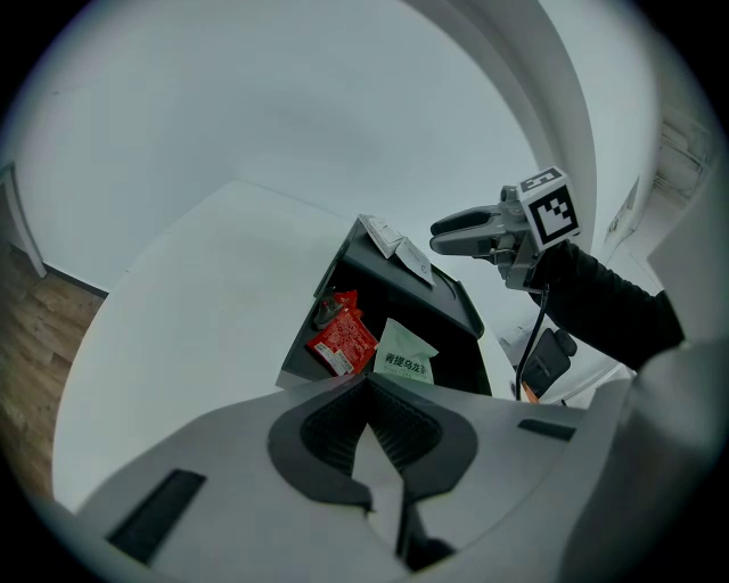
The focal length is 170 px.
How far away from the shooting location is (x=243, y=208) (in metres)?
0.26

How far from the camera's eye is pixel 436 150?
35.8 cm

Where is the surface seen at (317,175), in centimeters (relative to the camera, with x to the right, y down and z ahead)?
(-11.4, -28.2, 36.5)

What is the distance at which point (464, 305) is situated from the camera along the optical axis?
281 millimetres

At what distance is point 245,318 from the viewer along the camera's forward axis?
15.2 cm

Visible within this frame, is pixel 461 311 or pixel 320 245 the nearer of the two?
pixel 461 311

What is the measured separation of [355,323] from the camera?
0.653 feet

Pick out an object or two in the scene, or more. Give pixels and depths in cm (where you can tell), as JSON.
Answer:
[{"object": "red packet", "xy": [341, 338], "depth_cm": 17.8}, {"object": "cable", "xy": [530, 345]}]

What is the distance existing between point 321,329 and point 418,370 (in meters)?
0.13

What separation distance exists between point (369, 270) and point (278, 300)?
11.1 cm

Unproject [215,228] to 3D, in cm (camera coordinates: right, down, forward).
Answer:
(-21.8, -9.3, 19.8)

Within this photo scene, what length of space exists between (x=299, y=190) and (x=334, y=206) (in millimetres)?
100

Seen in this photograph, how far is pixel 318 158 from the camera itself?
337 mm

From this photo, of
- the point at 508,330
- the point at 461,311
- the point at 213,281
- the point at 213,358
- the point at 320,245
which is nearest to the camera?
the point at 213,358

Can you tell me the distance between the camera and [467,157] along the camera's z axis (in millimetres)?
376

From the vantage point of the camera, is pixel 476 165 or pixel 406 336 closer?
pixel 406 336

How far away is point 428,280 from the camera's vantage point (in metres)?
0.26

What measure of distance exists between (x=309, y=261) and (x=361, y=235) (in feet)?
0.30
